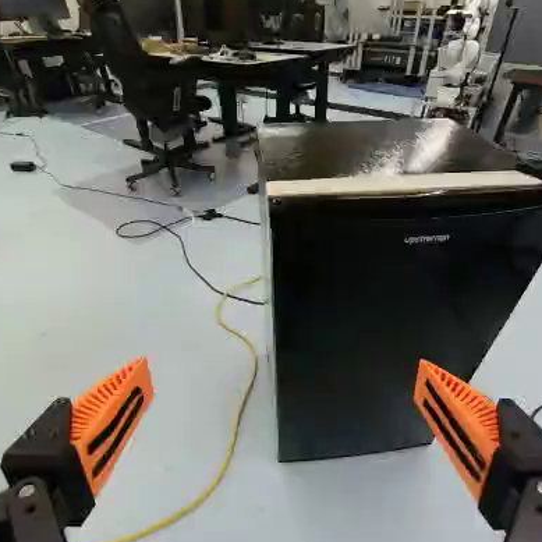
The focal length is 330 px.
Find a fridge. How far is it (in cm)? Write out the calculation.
Location: (410, 328)
Endpoints: (269, 295), (531, 278)
Size in pixels = sqrt((531 - 269)^2 + (295 - 278)^2) = 263 px
Real size ≈ 46.1 cm
Depth = focal length * real size / size in pixels = 330 * 46.1 / 263 = 57.8 cm
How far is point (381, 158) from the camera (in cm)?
57.4
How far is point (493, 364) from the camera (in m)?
1.219
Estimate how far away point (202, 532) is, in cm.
82.2
